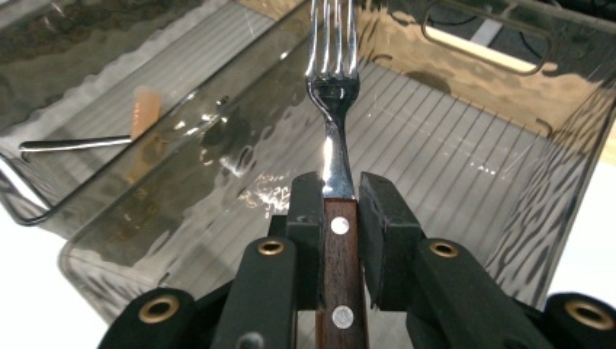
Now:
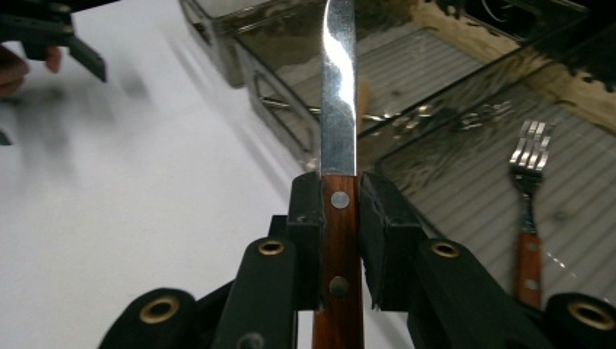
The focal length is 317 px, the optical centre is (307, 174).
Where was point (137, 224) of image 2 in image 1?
out of view
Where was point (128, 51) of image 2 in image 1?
out of view
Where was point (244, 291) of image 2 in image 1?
on the gripper
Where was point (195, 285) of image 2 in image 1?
out of view
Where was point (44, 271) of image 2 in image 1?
out of view
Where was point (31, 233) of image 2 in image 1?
out of view
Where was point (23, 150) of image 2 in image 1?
out of view
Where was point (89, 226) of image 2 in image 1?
out of view
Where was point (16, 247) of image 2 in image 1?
out of view
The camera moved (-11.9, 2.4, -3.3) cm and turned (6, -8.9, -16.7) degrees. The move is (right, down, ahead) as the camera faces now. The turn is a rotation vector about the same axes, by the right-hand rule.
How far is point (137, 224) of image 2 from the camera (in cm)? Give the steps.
Match in image 1: out of view, so can't triangulate
Estimated depth ≈ 24.1 cm
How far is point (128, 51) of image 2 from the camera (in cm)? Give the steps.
Match in image 1: out of view, so can't triangulate
Estimated depth ≈ 39.3 cm
